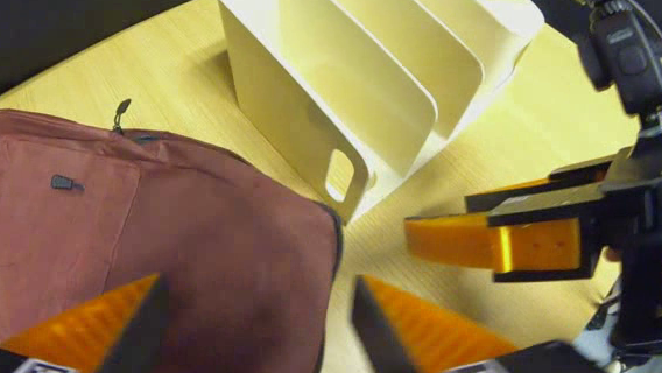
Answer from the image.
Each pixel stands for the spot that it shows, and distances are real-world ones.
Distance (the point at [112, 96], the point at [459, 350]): 0.505 m
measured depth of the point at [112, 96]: 0.425 m
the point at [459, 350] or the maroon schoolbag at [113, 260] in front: the point at [459, 350]
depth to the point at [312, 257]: 0.317 m
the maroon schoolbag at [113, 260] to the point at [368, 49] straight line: 0.319 m
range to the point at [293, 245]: 0.315 m
